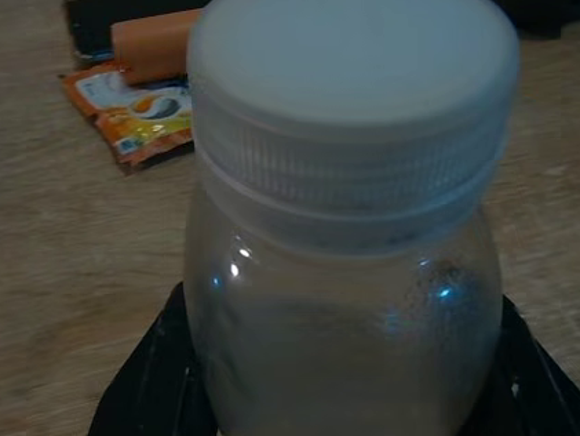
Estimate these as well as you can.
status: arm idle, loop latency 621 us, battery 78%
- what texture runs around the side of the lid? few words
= fine vertical ridges
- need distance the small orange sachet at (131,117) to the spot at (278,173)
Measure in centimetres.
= 22.0
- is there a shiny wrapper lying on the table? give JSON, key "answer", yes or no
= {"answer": "yes"}
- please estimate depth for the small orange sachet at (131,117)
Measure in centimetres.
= 26.1
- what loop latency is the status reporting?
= The loop latency is 621 us.
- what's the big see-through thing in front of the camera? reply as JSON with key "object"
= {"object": "bottle"}
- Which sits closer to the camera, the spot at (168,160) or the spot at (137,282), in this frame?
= spot at (137,282)
